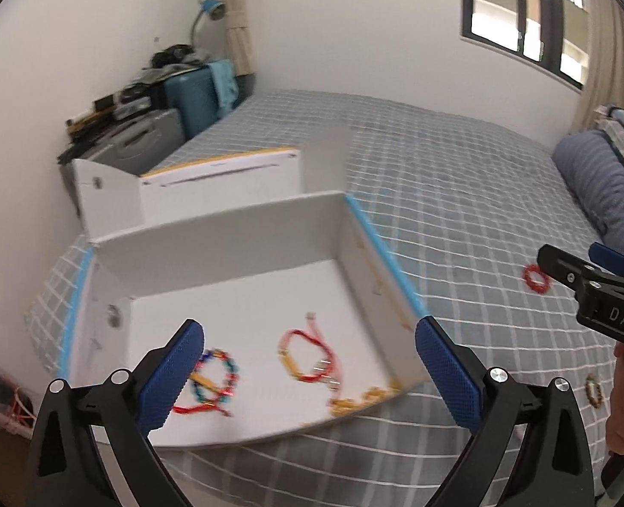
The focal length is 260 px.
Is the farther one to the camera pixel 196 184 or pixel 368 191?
pixel 368 191

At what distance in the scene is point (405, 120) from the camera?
34.74 inches

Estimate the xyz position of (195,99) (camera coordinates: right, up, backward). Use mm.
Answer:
(-442, 583, -806)

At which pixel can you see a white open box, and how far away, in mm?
(242, 235), 310 mm

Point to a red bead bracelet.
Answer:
[536, 278]

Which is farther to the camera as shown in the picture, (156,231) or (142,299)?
(142,299)

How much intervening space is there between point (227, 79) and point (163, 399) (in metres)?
1.195

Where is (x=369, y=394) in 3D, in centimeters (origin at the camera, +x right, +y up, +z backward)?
(6.3, -15.4, -25.5)

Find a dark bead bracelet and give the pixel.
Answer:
(594, 391)

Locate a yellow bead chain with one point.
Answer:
(345,406)

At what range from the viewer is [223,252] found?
1.047ft

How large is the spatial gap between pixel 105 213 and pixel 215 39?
3.766 feet

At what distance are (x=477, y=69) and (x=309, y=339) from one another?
1.231m

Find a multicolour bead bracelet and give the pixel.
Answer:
[219,374]

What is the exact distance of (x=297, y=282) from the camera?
36.1cm

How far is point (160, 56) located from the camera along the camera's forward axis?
0.692 meters

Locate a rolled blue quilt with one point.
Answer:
[602, 183]

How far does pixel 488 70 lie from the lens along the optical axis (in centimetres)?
73.4

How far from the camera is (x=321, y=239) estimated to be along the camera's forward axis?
35.3cm

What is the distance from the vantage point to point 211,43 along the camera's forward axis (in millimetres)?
902

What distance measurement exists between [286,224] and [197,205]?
250 millimetres

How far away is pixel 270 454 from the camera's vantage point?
207mm

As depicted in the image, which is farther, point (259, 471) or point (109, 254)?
point (109, 254)
